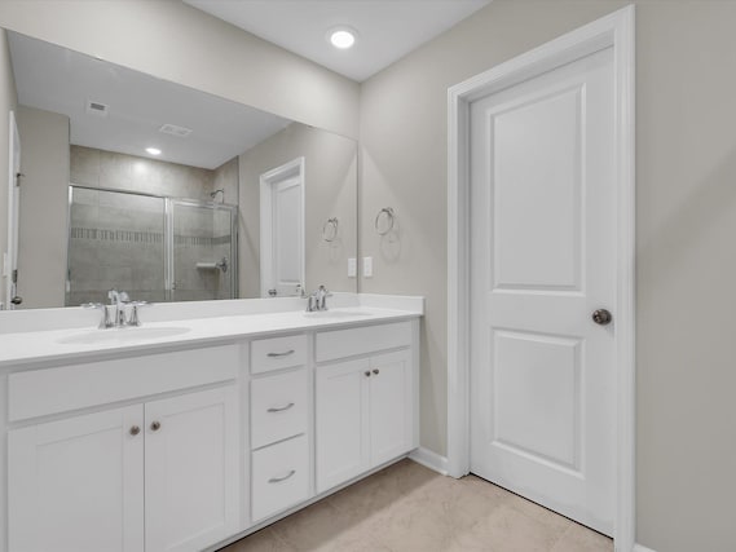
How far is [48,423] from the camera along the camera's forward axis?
113 cm

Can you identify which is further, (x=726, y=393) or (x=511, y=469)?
(x=511, y=469)

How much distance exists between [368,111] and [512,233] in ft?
4.32

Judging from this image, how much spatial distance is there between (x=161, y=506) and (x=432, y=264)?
1.59m

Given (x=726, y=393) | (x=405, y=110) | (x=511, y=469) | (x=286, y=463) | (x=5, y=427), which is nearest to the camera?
(x=5, y=427)

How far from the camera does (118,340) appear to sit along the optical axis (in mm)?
1401

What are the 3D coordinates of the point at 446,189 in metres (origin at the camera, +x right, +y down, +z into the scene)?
(0.42, -0.46, 2.11)

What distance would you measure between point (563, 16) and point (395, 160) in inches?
41.8

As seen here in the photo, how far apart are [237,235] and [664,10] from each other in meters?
2.05

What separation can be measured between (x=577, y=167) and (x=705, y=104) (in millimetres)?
455

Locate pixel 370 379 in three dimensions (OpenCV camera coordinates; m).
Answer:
(0.01, 0.52, 2.00)

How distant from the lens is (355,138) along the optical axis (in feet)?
8.68

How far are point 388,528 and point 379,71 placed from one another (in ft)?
8.23

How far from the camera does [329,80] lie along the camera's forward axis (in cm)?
250

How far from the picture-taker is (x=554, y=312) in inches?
70.1

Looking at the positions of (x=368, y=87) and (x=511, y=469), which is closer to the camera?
(x=511, y=469)

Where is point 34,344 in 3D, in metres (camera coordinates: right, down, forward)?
(-1.08, 0.22, 1.29)

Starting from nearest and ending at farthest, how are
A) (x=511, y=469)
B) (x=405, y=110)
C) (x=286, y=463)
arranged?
(x=286, y=463) → (x=511, y=469) → (x=405, y=110)

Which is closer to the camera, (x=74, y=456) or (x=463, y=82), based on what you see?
(x=74, y=456)

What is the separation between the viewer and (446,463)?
211 cm

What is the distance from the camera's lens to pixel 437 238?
216cm

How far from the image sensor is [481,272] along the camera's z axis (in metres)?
2.06

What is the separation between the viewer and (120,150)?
1.82m
